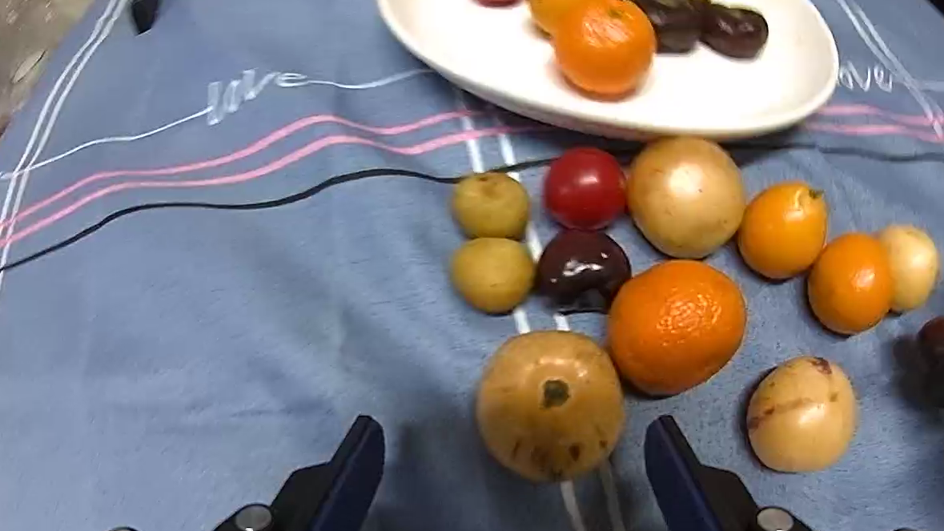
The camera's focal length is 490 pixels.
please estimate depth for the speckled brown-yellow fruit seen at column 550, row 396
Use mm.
Estimated at 134 millimetres.
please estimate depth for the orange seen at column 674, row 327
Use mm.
Estimated at 134 millimetres.
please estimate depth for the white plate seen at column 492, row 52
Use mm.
Estimated at 226 millimetres.
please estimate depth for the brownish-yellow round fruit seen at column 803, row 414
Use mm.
Estimated at 131 millimetres.
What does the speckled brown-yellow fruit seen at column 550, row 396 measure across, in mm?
I'd estimate 42 millimetres.
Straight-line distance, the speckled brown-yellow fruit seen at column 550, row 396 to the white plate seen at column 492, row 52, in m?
Best guess: 0.176 metres.
